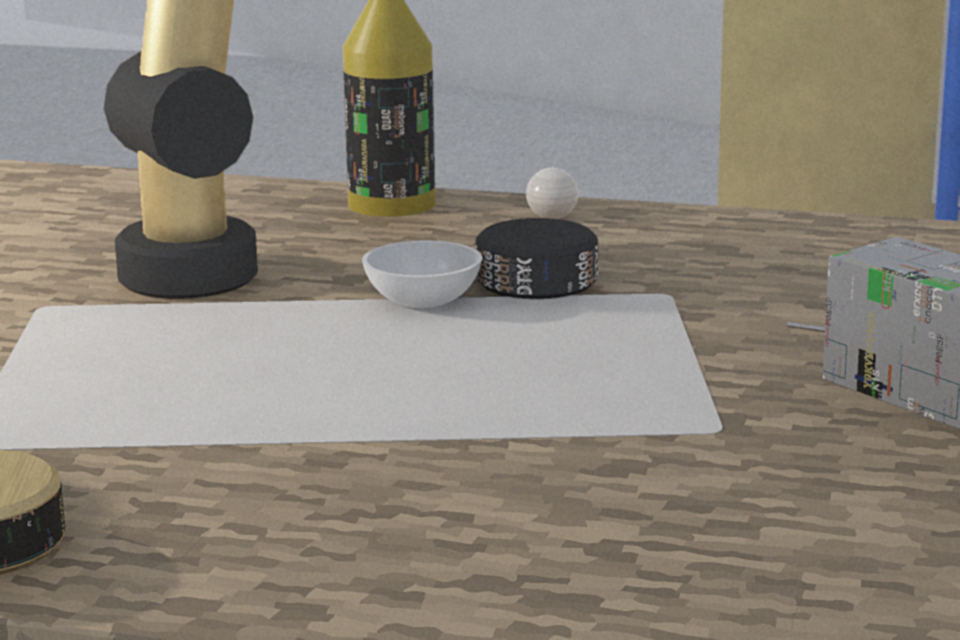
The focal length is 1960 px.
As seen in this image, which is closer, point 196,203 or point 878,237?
point 196,203

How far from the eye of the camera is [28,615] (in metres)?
0.908

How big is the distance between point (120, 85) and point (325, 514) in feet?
1.479

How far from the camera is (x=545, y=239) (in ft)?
4.391

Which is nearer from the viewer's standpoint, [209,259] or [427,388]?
[427,388]

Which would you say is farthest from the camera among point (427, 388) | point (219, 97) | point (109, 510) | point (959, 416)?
point (219, 97)

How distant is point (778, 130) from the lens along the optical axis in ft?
8.885

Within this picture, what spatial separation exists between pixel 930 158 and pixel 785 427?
64.49 inches

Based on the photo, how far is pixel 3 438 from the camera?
3.633 feet

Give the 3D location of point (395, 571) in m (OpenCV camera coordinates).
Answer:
(-0.041, 0.122, 0.946)

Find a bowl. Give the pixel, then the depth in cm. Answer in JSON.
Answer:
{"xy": [422, 262], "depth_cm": 135.4}

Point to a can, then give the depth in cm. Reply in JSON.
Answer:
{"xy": [537, 258], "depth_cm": 131.3}

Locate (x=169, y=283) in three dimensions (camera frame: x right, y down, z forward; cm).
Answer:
(-21.1, -2.5, 133.2)

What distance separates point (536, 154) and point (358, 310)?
3594mm

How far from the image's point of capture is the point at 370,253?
1331 millimetres

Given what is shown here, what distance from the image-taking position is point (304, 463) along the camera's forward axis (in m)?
1.071

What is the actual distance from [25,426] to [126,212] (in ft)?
1.453

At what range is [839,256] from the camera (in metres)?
1.154

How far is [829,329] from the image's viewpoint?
116.8 cm
